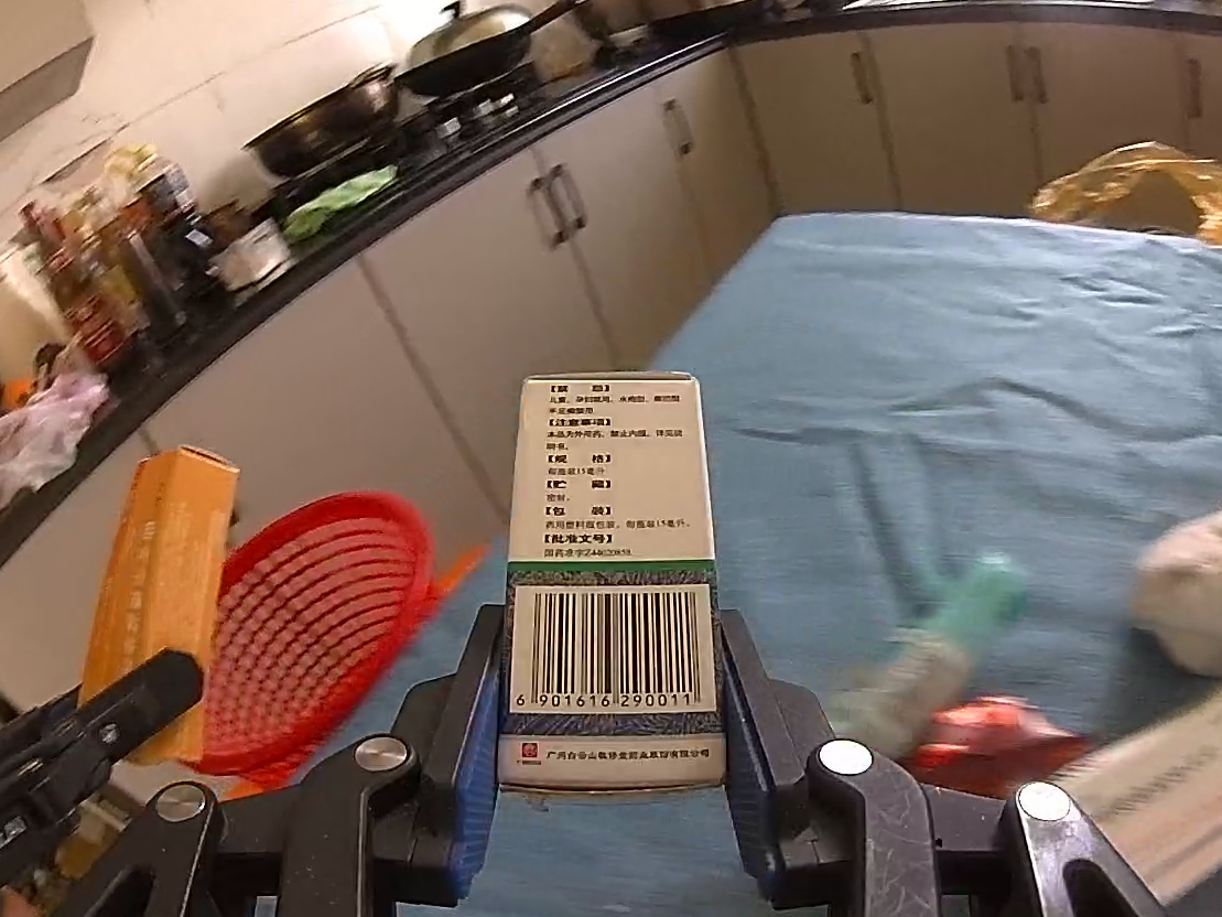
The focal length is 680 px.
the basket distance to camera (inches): 18
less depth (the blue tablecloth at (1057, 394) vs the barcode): barcode
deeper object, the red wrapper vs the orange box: orange box
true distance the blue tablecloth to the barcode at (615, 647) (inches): 12
